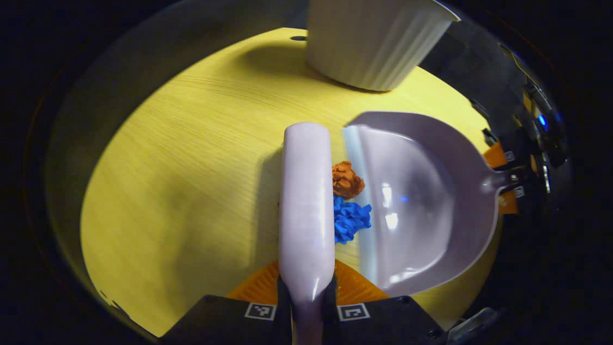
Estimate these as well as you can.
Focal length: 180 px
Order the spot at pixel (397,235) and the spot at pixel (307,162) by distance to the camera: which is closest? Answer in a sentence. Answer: Out of the spot at pixel (397,235) and the spot at pixel (307,162), closest to the camera is the spot at pixel (307,162).
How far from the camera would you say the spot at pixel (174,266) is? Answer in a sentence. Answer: The spot at pixel (174,266) sits 0.119 meters from the camera.
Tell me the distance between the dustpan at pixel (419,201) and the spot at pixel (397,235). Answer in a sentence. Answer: The dustpan at pixel (419,201) and the spot at pixel (397,235) are 0.056 meters apart.
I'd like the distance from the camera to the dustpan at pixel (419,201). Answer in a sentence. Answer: From where the picture was taken, the dustpan at pixel (419,201) is about 0.175 meters away.
